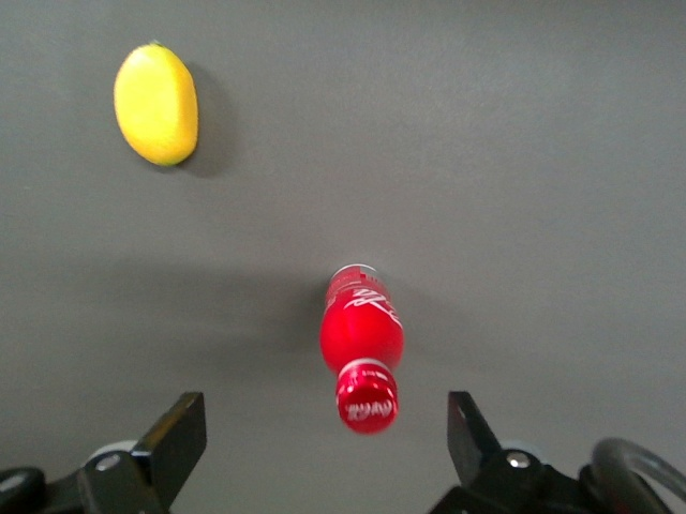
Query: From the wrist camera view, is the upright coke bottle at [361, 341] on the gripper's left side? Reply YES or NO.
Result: NO
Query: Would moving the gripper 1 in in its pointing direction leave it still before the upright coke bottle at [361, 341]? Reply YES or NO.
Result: YES
